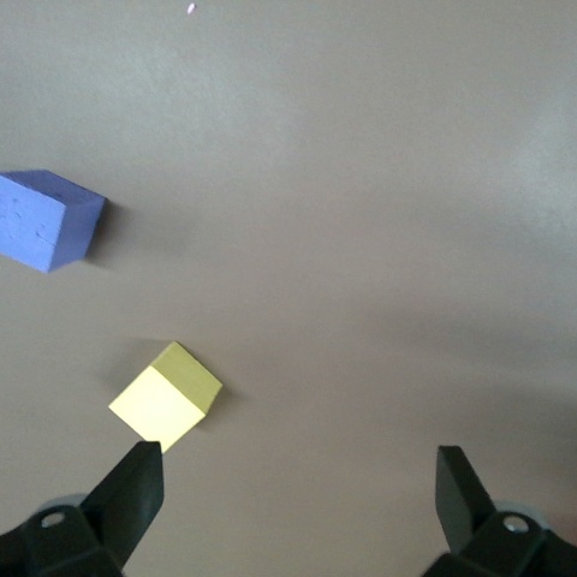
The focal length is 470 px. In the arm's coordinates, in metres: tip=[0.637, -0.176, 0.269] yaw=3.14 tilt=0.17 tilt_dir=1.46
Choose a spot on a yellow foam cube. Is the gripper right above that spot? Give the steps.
Yellow foam cube: pixel (172, 396)
Spot straight below the gripper: (323, 284)
Offset right in the image ≈ -0.131 m
Offset up in the image ≈ -0.083 m
Image right, in the arm's axes = (cos(yaw), sin(yaw)) = (cos(3.14), sin(3.14)) = (-1.000, 0.002)
Image up, in the arm's axes = (-sin(yaw), cos(yaw)) = (-0.002, -1.000)
Move = offset right × image right + offset up × image up = -0.131 × (-1.000, 0.002) + (-0.083) × (-0.002, -1.000) = (0.131, 0.083) m
Target = tip + move = (0.637, -0.176) + (0.131, 0.083) = (0.768, -0.093) m
Distance to move = √(0.131² + 0.083²) = 0.155 m
Lined up (within 0.02 m)? 0.155 ≥ 0.02, so no
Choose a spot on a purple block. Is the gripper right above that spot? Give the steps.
Purple block: pixel (41, 216)
Spot straight below the gripper: (323, 284)
Offset right in the image ≈ -0.217 m
Offset up in the image ≈ 0.073 m
Image right, in the arm's axes = (cos(yaw), sin(yaw)) = (cos(3.14), sin(3.14)) = (-1.000, 0.002)
Image up, in the arm's axes = (-sin(yaw), cos(yaw)) = (-0.002, -1.000)
Move = offset right × image right + offset up × image up = -0.217 × (-1.000, 0.002) + 0.073 × (-0.002, -1.000) = (0.217, -0.073) m
Target = tip + move = (0.637, -0.176) + (0.217, -0.073) = (0.854, -0.249) m
Distance to move = √(0.217² + (-0.073)²) = 0.229 m
Lined up (within 0.02 m)? 0.229 ≥ 0.02, so no
